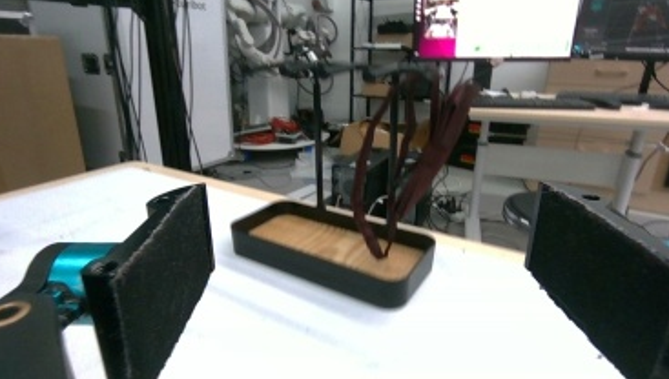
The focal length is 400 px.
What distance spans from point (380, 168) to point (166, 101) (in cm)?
93.1

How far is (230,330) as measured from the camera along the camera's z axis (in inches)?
12.19

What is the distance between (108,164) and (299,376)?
2.429 meters

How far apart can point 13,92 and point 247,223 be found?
1765 mm

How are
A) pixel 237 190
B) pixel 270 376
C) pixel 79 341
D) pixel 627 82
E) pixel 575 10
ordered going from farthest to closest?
pixel 627 82 → pixel 575 10 → pixel 237 190 → pixel 79 341 → pixel 270 376

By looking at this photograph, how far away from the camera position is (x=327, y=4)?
11.020 feet

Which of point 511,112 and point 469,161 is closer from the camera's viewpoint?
point 511,112

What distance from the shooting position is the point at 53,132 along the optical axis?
1.770m

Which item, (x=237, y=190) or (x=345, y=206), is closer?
(x=237, y=190)

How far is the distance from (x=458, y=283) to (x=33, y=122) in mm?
1985

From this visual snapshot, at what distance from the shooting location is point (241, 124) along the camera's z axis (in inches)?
127.27

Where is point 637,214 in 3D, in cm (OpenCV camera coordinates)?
(166.6, 13.6, 219.5)

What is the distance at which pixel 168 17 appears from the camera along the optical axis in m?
1.360

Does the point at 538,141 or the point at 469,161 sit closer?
the point at 538,141

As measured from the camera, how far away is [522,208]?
3.661 feet

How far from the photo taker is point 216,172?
2918 millimetres

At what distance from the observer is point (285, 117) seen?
3334 millimetres

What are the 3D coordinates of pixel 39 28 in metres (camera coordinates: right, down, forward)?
(-1.685, -0.921, 2.211)

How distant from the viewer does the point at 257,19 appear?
9.628 ft

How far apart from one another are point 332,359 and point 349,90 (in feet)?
10.918

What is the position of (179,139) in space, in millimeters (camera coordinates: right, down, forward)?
(-588, -190, 1490)

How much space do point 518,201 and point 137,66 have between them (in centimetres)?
155.1

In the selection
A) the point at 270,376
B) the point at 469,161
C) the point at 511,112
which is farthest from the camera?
the point at 469,161
